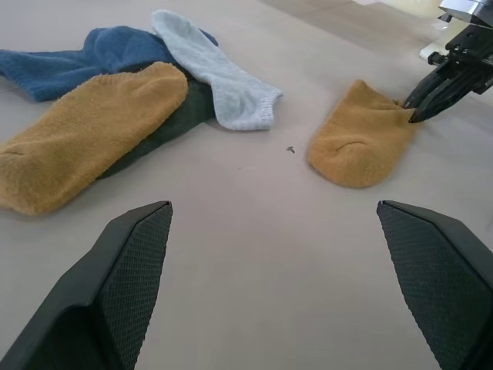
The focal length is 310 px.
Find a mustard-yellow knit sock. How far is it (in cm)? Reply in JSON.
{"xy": [357, 149], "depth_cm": 24.5}
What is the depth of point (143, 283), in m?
0.076
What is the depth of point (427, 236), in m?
0.076
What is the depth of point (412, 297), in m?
0.083
